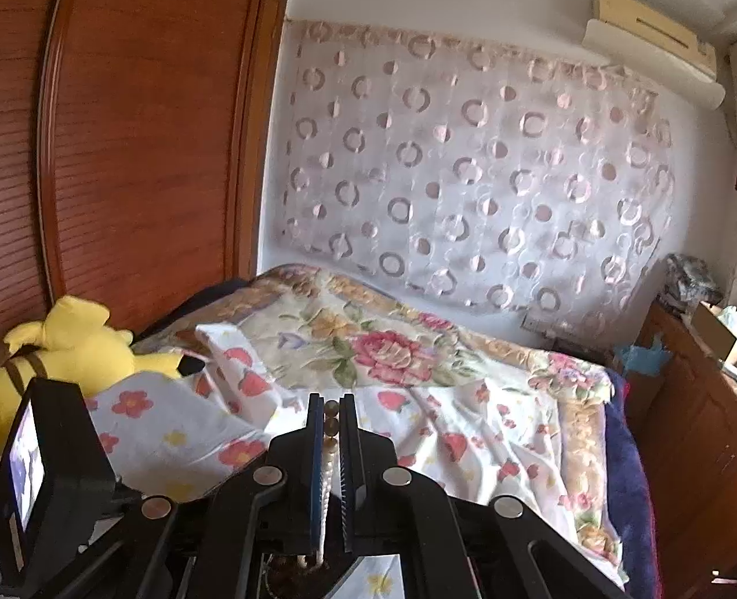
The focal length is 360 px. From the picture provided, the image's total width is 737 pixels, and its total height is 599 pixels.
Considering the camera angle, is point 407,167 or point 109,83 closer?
point 109,83

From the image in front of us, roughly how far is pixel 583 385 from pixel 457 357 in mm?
461

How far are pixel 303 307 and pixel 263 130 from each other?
138.5 cm

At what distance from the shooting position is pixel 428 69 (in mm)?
1625

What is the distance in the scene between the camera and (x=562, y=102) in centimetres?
145.2

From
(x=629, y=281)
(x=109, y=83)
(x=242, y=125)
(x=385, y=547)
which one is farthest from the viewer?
(x=629, y=281)

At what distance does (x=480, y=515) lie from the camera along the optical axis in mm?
64

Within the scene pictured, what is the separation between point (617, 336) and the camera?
1707 millimetres

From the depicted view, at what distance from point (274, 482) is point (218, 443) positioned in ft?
1.103

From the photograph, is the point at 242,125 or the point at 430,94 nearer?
the point at 242,125

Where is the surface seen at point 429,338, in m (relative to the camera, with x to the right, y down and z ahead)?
(0.209, 0.131, 1.210)

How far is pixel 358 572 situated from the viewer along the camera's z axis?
0.246m

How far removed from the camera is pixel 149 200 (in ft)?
2.748

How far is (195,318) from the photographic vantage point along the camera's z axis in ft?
3.176

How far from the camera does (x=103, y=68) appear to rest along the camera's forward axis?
1.741ft

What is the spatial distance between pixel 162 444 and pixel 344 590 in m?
0.248

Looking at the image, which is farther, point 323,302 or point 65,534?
point 323,302

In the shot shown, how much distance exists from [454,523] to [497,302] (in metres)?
2.022

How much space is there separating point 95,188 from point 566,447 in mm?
1369

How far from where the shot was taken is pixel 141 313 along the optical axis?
919 mm

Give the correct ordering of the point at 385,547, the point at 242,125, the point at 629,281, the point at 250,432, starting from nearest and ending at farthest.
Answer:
the point at 385,547
the point at 250,432
the point at 242,125
the point at 629,281

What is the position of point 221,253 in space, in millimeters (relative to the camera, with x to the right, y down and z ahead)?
(-536, -175, 1228)

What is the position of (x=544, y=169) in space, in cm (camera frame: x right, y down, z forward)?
(92.6, -67.7, 161.8)
